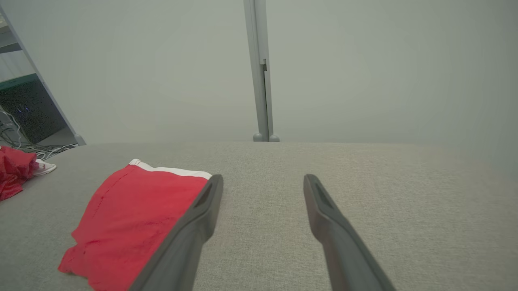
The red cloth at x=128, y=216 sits nine inches from the camera.
